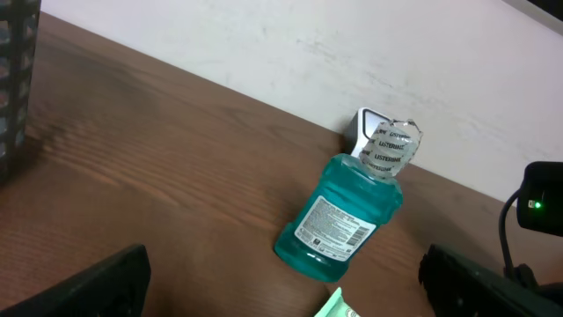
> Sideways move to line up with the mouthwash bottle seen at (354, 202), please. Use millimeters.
Centering the tool tip on the mouthwash bottle seen at (354, 202) calls for a sideways translation of 61 millimeters to the right.
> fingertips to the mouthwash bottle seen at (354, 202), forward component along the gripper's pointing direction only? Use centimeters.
Looking down the gripper's axis, the fingertips are behind the mouthwash bottle seen at (354, 202) by 13.2 centimeters.
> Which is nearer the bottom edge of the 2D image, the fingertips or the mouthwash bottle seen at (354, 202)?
The fingertips are nearer the bottom of the 2D image than the mouthwash bottle seen at (354, 202).
